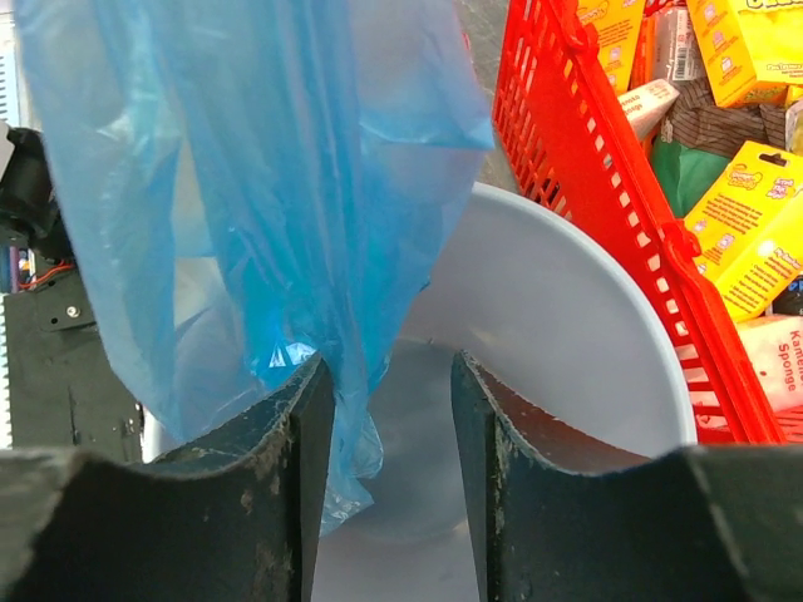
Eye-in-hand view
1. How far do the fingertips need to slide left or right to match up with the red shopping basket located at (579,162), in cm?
right 14.8 cm
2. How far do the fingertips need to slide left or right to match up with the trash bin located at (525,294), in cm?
right 8.3 cm
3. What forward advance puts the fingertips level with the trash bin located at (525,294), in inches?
4.6 in
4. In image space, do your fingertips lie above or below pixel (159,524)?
above
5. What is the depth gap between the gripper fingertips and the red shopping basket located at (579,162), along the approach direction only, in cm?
24.9 cm
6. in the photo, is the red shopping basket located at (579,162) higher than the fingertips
yes
